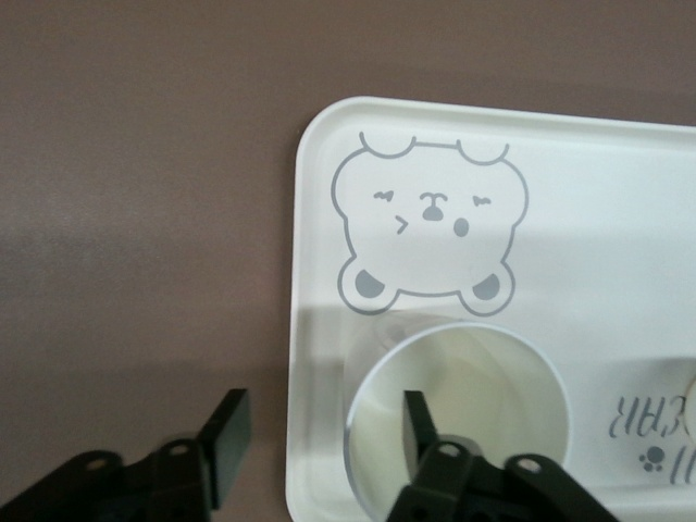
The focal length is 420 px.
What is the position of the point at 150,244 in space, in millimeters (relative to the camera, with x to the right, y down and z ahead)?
(-95, -10, 199)

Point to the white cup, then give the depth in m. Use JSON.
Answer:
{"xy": [463, 396], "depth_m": 0.203}

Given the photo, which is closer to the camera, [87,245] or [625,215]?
[87,245]

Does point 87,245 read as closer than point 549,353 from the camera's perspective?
Yes

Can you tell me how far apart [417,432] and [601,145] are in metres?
0.189

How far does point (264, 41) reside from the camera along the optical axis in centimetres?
20.1

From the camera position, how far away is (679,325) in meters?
0.236

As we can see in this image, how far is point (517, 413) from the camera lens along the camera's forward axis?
0.185 m

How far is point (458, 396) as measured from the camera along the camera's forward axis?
204 millimetres

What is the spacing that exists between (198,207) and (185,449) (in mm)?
121

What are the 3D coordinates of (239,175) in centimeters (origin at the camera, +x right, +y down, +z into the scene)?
(-5.4, -4.3, 20.3)

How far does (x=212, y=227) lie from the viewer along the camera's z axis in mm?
203

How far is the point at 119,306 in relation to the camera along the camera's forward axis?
19.9 cm

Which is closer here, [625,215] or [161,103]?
[161,103]

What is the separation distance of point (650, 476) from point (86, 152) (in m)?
0.343

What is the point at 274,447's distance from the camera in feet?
0.696

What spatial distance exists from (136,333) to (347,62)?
0.547 ft

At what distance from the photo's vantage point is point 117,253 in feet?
0.648
